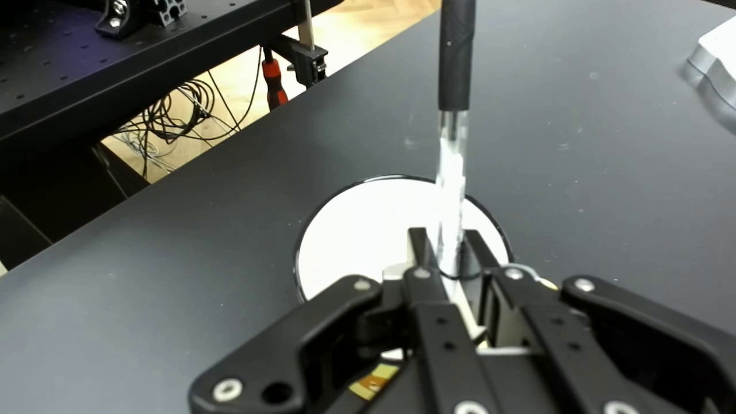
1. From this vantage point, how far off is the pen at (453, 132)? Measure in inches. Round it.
6 in.
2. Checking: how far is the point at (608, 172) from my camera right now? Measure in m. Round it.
0.33 m.
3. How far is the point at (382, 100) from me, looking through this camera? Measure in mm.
394 mm.
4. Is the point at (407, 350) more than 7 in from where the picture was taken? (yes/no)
No.
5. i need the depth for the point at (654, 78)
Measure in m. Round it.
0.41 m.
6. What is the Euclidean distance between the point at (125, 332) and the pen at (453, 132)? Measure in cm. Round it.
23 cm.
